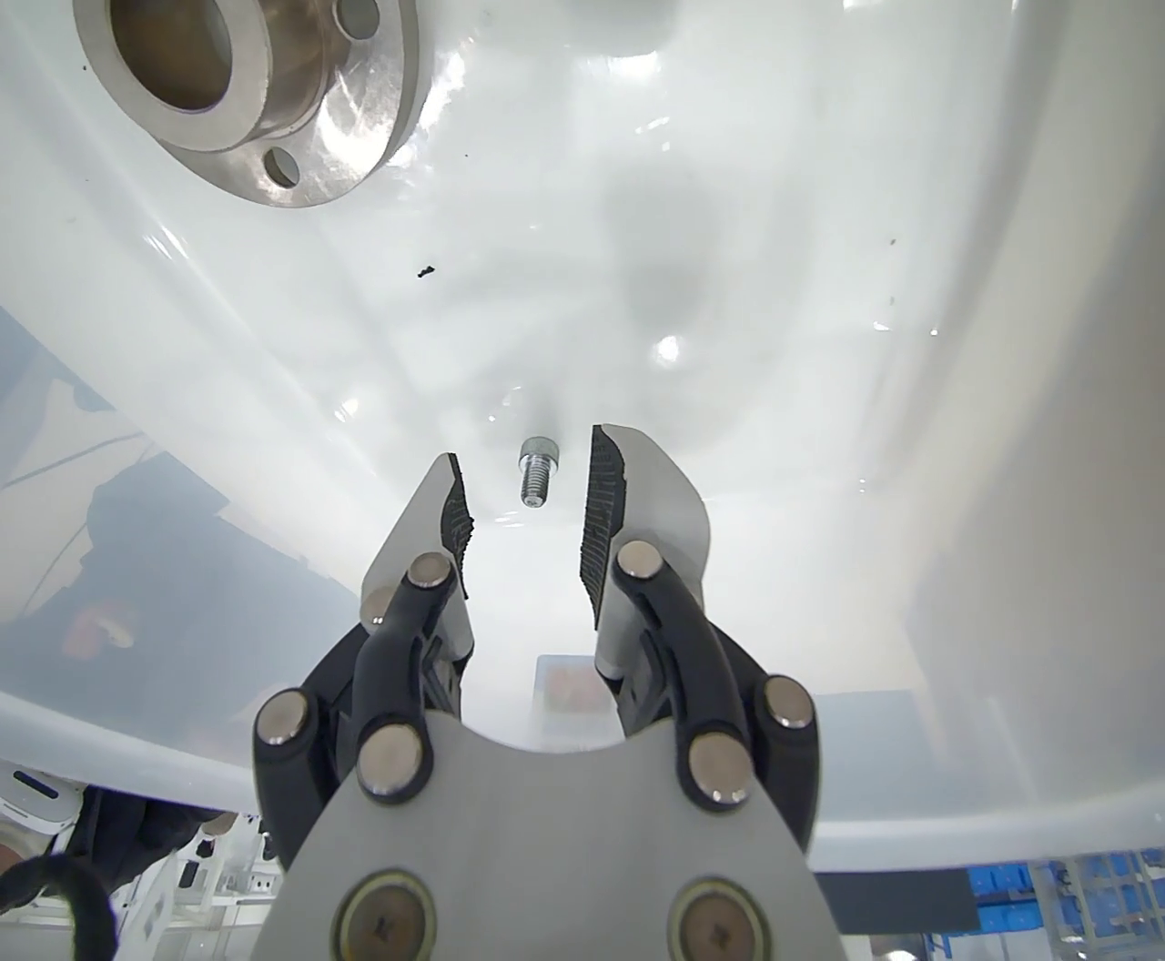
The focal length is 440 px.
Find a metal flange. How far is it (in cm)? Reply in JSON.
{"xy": [309, 155], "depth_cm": 7.6}
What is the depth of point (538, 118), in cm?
7.6
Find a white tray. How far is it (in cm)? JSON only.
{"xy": [819, 273], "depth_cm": 9.2}
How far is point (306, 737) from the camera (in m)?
0.065
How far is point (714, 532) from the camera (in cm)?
17.0
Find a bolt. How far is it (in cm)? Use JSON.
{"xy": [537, 474], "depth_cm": 13.5}
